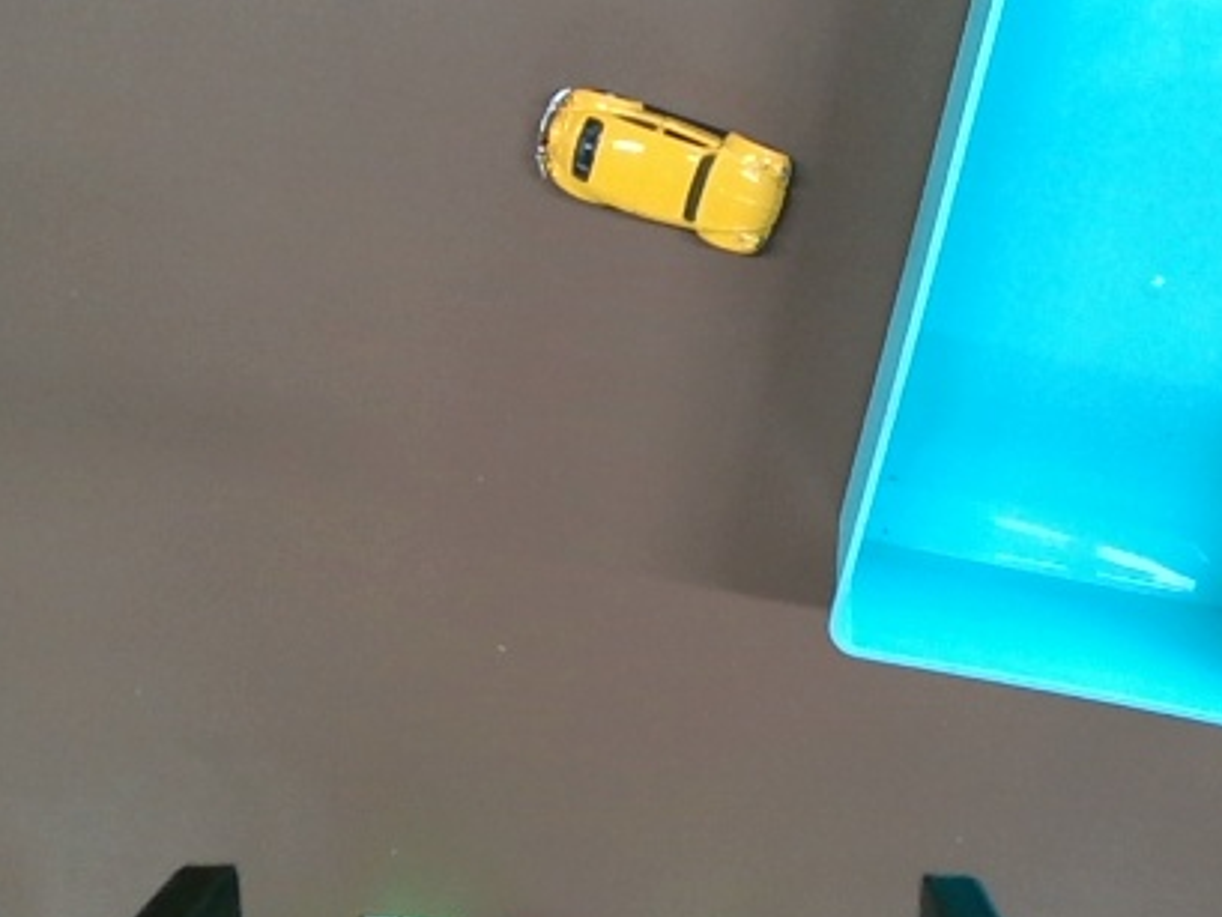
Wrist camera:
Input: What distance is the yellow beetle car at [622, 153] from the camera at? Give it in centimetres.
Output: Its depth is about 49.1 centimetres.
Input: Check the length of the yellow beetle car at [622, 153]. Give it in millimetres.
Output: Approximately 111 millimetres.
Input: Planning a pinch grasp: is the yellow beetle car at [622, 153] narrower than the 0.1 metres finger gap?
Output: Yes
